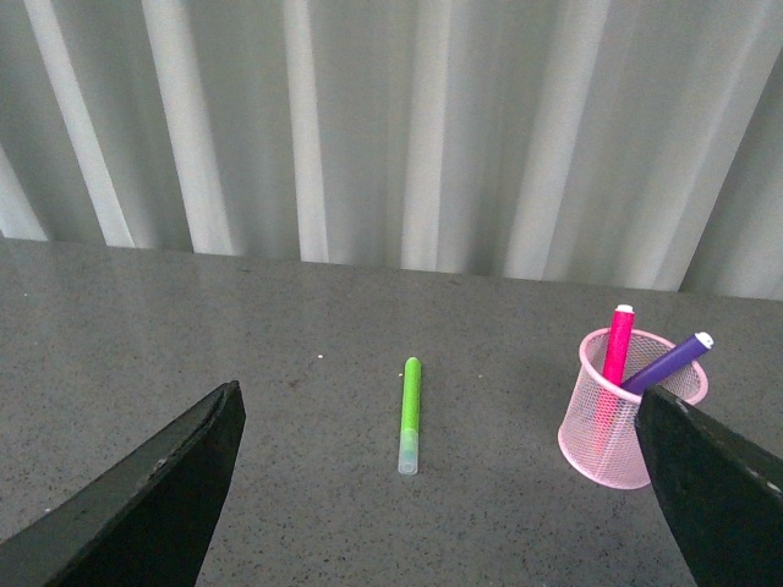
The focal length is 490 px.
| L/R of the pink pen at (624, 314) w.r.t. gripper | right |
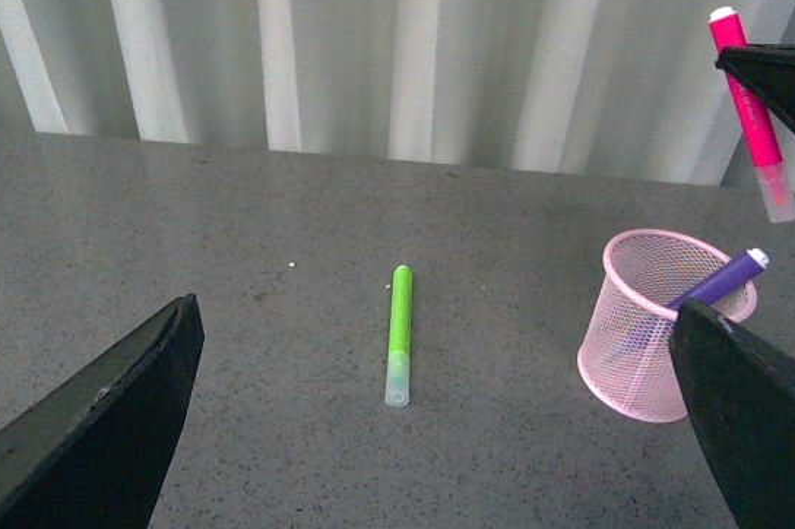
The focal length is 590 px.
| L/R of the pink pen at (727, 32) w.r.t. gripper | right |
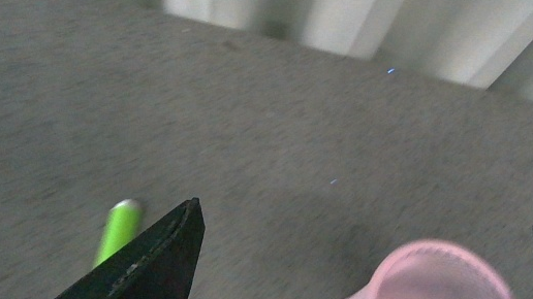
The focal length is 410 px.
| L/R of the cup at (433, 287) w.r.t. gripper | right |
